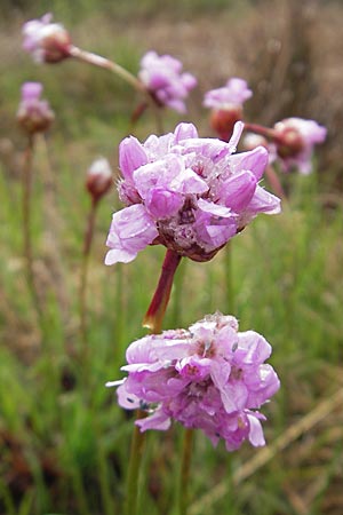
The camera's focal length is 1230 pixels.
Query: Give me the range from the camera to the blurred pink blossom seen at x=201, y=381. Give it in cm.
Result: 18.4 cm
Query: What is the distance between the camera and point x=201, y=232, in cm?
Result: 17.6 cm
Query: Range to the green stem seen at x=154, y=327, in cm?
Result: 18.7 cm
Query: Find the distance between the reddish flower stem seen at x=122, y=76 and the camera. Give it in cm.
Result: 28.3 cm
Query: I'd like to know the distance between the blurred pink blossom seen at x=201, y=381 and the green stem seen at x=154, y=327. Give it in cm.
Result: 1.1 cm
